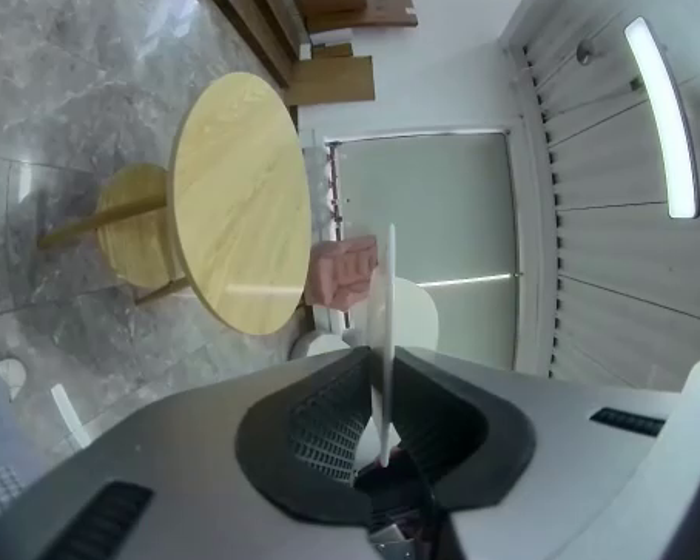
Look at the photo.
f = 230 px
Question: Determine whether the spot at pixel (181, 343) is positioned at a distance of less than 2 metres from the camera. Return JSON.
Answer: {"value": true}

Question: Depth-wise, which is further back, the spot at pixel (236, 219) or the spot at pixel (471, 272)? Return JSON.
Answer: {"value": "spot at pixel (471, 272)"}

Question: Judging from the image, how far is the spot at pixel (552, 110) from the spot at pixel (181, 343) in metres? Return JSON.
Answer: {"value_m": 3.25}

Question: Between the spot at pixel (552, 110) and the spot at pixel (236, 111), which is nearer the lens? Return JSON.
Answer: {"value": "spot at pixel (236, 111)"}

Question: What is the true 3D distance from the spot at pixel (471, 272) to the spot at pixel (236, 219) in metres? Return JSON.
Answer: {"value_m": 2.34}

